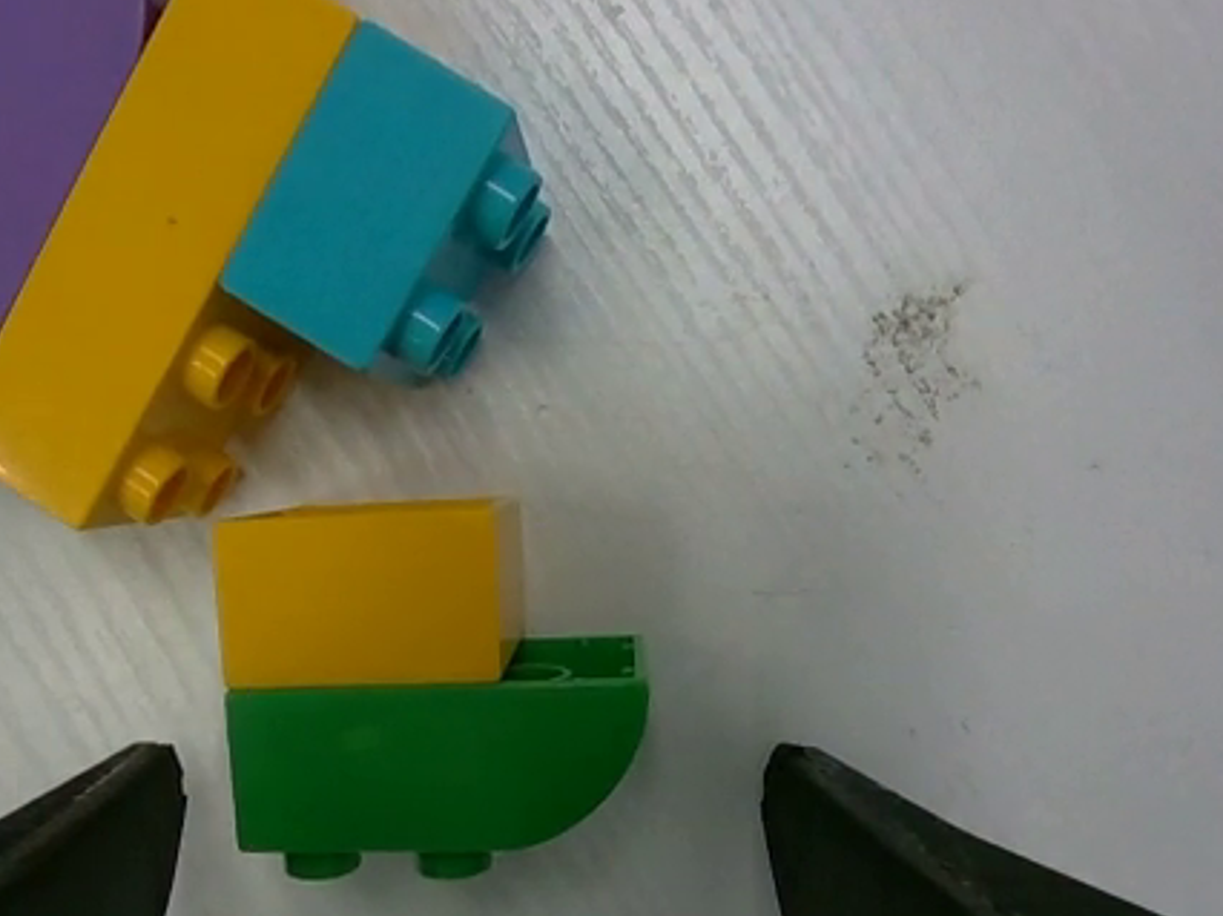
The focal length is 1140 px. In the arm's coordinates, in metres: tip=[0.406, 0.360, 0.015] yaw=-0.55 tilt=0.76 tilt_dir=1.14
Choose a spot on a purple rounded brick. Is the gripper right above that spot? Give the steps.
Purple rounded brick: at (53, 41)
Spot straight below the gripper: (466, 768)
Offset right in the picture ~ -0.041 m
Offset up in the picture ~ 0.085 m
Picture right, in the arm's axes = (cos(yaw), sin(yaw)) = (cos(-0.55), sin(-0.55)) = (0.853, -0.523)
Picture up, in the arm's axes = (-sin(yaw), cos(yaw)) = (0.523, 0.853)
Move = offset right * picture right + offset up * picture up = -0.041 * (0.853, -0.523) + 0.085 * (0.523, 0.853) = (0.009, 0.094) m
New position = tip + move = (0.406, 0.360) + (0.009, 0.094) = (0.415, 0.454) m
Distance to move = sqrt(0.009**2 + 0.094**2) = 0.094 m
Lined up (within 0.02 m)? 0.094 >= 0.02, so no
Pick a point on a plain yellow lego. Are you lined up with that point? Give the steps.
Plain yellow lego: at (122, 371)
Spot straight below the gripper: (466, 768)
Offset right in the picture ~ -0.035 m
Offset up in the picture ~ 0.050 m
Picture right, in the arm's axes = (cos(yaw), sin(yaw)) = (cos(-0.55), sin(-0.55)) = (0.853, -0.523)
Picture up, in the arm's axes = (-sin(yaw), cos(yaw)) = (0.523, 0.853)
Move = offset right * picture right + offset up * picture up = -0.035 * (0.853, -0.523) + 0.050 * (0.523, 0.853) = (-0.004, 0.061) m
New position = tip + move = (0.406, 0.360) + (-0.004, 0.061) = (0.402, 0.421) m
Distance to move = sqrt((-0.004)**2 + 0.061**2) = 0.061 m
Lined up (within 0.02 m)? 0.061 >= 0.02, so no
